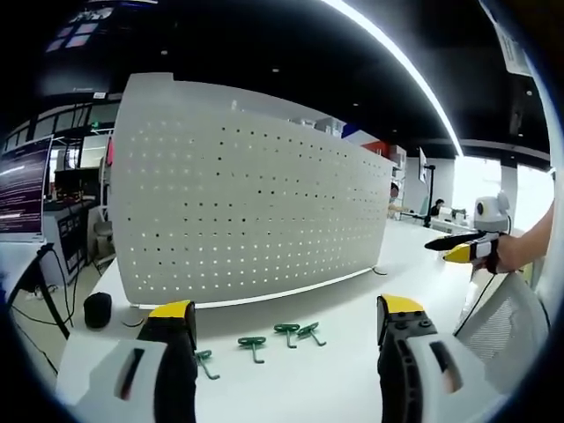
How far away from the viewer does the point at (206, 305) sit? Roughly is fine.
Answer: 0.32 metres
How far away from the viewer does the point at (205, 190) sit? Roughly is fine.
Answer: 0.28 metres
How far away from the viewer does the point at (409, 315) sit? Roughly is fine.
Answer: 0.07 metres
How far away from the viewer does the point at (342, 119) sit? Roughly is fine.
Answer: 3.44 metres
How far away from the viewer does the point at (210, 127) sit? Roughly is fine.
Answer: 0.26 metres
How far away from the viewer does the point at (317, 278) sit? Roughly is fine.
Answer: 0.45 metres
